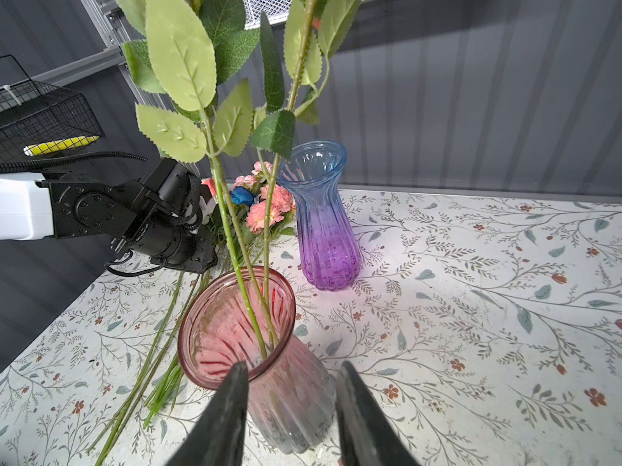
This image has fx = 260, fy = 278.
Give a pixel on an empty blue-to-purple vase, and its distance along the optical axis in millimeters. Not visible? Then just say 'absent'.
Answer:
(325, 242), 388mm
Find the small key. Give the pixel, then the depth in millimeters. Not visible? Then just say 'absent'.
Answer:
absent
